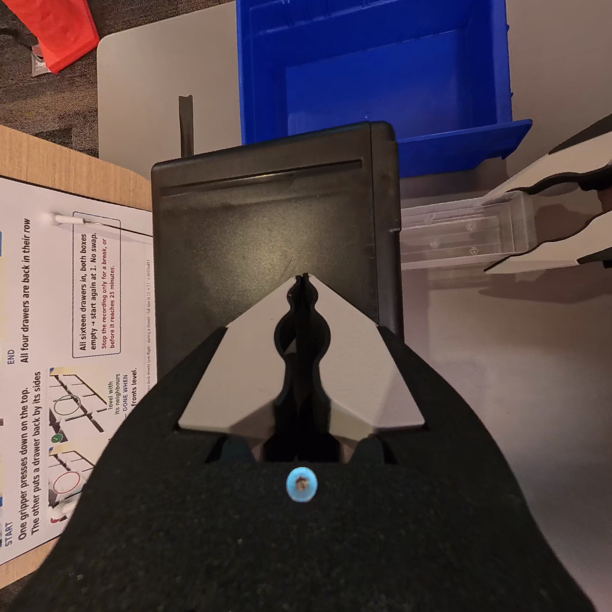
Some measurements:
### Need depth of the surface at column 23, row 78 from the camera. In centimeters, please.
roughly 128.1 centimeters

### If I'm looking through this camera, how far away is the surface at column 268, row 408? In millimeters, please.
roughly 68 millimeters

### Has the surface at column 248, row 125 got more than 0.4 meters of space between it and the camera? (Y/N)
N

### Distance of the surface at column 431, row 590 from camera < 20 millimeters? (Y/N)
N

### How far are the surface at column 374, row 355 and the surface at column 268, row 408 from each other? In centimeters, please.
roughly 3.8 centimeters

